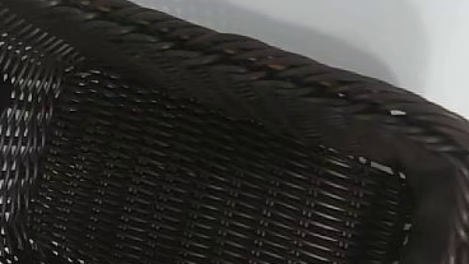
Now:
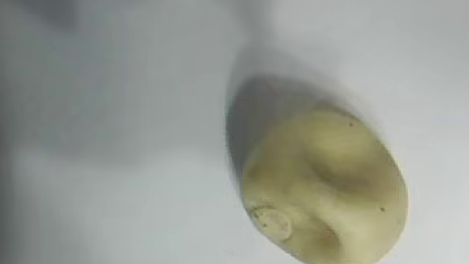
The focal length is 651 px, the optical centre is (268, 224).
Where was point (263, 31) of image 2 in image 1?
out of view
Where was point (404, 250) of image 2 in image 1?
out of view
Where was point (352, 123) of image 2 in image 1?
out of view
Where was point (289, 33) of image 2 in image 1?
out of view
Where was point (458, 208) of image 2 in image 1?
out of view
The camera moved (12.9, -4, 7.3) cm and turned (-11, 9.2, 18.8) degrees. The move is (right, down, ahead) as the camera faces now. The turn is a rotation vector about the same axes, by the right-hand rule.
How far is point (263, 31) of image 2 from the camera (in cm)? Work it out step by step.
Match in image 1: out of view, so can't triangulate
Depth by eye: about 25.0 cm
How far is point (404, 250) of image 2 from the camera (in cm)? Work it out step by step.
Match in image 1: out of view, so can't triangulate
Depth by eye: about 26.4 cm
